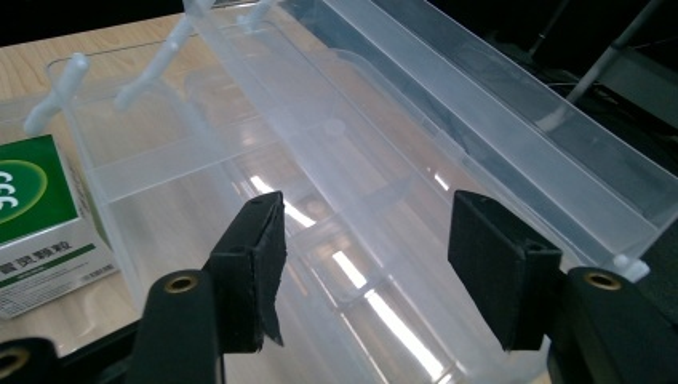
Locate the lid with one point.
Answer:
(482,135)

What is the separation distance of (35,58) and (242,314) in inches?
20.12

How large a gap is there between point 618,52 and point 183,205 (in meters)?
1.563

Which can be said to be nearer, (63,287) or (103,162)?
(63,287)

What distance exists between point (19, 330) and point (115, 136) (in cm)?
19.2

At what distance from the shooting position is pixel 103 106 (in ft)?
1.246

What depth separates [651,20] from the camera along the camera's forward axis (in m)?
1.199

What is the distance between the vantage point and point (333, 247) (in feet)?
1.046

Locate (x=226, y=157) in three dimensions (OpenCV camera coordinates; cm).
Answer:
(-11.7, -3.5, 36.2)

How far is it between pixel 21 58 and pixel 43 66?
0.099 feet

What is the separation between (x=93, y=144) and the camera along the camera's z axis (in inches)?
13.69

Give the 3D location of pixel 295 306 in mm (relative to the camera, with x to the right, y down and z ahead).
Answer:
(-35, 94, 283)

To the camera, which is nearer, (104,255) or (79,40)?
(104,255)

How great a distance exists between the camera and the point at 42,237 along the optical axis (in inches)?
8.41

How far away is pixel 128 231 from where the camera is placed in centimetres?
30.0

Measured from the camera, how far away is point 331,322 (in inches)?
10.95

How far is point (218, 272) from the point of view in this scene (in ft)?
0.224

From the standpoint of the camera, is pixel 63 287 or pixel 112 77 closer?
pixel 63 287
